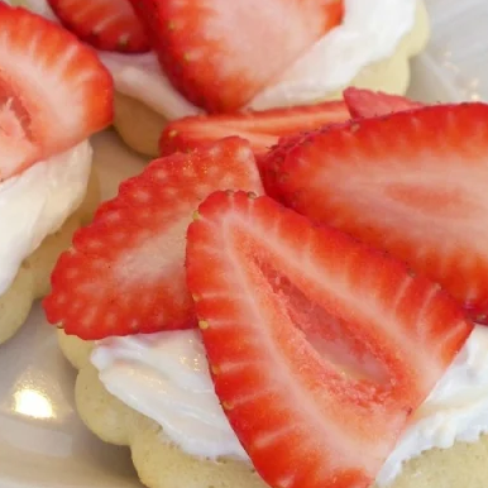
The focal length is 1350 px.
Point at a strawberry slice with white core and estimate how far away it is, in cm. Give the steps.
Location: (314, 345)
Edge pixels: (233, 194), (379, 469)
Span in the image = sqrt((379 - 233)**2 + (469 - 194)**2) = 311 px
Actual span ~ 4.2 cm
Depth = focal length * actual span / span in the image = 1350 * 4.2 / 311 = 18.2 cm
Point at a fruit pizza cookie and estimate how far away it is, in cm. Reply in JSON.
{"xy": [329, 321], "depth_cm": 18.6}
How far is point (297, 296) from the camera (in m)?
0.19
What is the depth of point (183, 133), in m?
0.22
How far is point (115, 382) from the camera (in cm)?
19.2
